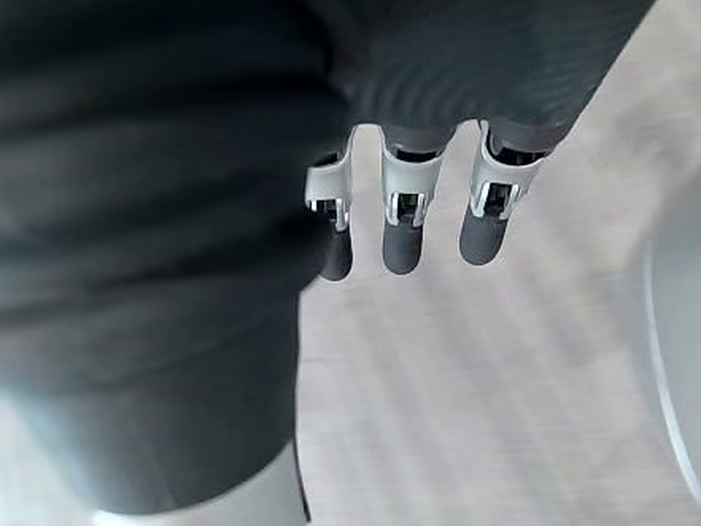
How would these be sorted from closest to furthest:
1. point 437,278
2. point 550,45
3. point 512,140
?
point 550,45 → point 512,140 → point 437,278

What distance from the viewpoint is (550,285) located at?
566 millimetres

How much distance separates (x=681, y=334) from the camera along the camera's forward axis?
0.15 meters

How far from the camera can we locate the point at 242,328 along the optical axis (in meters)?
0.06

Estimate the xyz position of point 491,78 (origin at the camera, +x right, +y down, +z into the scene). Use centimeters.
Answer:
(2.3, -2.9, 7.9)

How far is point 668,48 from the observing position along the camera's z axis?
0.53m

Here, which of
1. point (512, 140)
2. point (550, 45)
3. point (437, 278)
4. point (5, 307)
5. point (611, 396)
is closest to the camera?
point (5, 307)

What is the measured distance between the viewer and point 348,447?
68.2 cm

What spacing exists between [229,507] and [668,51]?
643 mm

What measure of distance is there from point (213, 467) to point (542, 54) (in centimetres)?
7.8

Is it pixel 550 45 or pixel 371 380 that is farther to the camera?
pixel 371 380

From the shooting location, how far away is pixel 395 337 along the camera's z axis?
2.180ft

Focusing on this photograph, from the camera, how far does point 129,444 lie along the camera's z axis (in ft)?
0.20

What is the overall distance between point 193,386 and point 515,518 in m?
0.61

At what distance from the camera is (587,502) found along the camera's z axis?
510 mm

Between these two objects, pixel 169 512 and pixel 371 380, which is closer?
pixel 169 512

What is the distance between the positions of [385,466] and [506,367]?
0.727 ft

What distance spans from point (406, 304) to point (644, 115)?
1.156ft

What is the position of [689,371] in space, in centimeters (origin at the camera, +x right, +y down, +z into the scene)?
(11.0, 3.5, 15.0)

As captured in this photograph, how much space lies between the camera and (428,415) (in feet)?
2.05

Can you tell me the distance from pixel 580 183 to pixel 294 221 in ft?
1.89

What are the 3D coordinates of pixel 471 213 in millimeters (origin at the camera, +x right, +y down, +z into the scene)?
(42, -16, 165)

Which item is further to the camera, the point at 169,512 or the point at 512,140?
the point at 512,140
